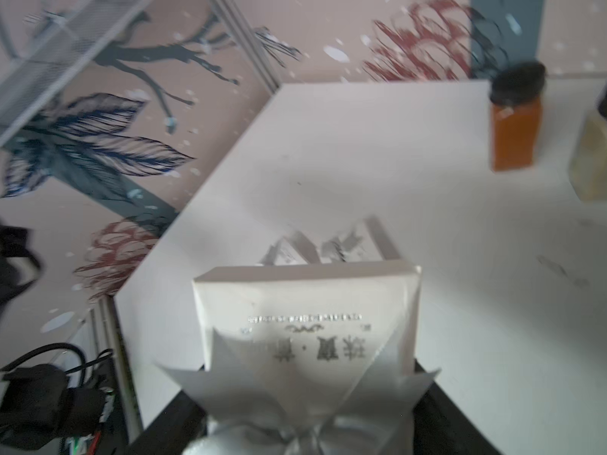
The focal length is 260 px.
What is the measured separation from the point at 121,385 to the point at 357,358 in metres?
0.571

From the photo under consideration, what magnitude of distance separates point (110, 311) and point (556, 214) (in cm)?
83.6

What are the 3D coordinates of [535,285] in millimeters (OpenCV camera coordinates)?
(222, 51, 237)

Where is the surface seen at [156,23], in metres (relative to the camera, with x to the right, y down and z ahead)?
(-0.333, -0.433, 0.587)

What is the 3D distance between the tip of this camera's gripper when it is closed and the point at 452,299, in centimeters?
23.3

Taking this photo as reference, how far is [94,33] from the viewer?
48.5 centimetres

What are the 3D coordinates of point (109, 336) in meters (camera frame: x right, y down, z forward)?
(-0.423, 0.221, 0.573)

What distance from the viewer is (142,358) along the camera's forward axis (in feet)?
1.591

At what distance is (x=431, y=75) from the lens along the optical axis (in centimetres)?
46.3

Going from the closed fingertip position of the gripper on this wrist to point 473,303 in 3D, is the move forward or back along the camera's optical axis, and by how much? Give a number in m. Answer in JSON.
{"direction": "forward", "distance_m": 0.161}

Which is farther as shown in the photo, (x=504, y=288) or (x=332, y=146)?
(x=332, y=146)

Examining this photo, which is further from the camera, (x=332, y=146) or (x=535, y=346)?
(x=332, y=146)

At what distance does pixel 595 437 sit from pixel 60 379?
0.630 m

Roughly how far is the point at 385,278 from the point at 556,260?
0.271 m

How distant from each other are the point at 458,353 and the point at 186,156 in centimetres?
73.0

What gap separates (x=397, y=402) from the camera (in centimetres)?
7.6

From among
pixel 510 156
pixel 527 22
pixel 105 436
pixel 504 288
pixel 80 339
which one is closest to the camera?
pixel 504 288

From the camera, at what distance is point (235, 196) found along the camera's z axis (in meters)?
0.590

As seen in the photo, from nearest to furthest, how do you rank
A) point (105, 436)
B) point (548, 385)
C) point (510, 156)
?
1. point (548, 385)
2. point (510, 156)
3. point (105, 436)

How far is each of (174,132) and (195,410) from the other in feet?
2.406

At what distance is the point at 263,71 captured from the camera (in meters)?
0.754

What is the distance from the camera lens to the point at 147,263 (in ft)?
2.131

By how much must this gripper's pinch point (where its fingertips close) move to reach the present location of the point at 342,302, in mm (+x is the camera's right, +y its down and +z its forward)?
(9, -28, -16)

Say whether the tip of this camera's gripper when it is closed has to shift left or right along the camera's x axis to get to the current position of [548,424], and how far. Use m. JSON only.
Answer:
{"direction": "right", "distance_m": 0.188}

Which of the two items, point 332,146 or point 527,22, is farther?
point 332,146

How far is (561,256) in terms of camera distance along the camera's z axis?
0.237 meters

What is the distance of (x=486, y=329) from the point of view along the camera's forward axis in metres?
0.241
